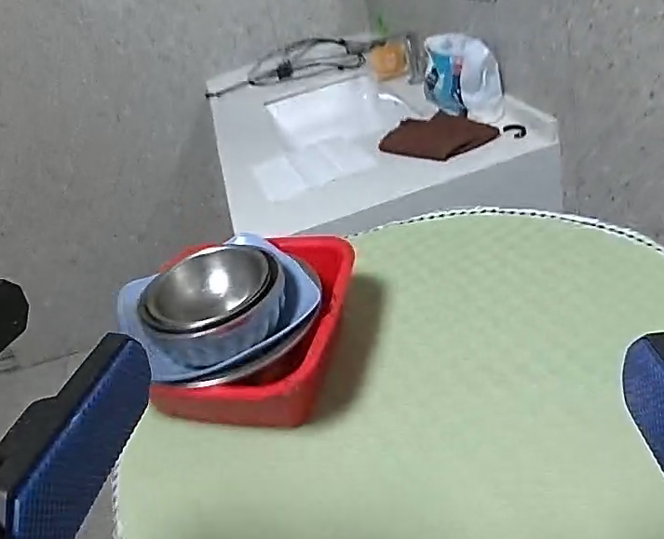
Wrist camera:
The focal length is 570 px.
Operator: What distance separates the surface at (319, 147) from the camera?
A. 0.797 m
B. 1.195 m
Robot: B
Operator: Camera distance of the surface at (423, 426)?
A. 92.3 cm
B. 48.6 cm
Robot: B
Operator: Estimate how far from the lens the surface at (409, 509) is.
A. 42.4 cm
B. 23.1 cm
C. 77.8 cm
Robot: A
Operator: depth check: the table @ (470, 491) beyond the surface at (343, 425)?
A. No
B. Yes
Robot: A
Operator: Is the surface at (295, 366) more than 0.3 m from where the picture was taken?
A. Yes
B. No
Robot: A
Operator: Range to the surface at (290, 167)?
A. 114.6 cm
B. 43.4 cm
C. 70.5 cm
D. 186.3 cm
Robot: A
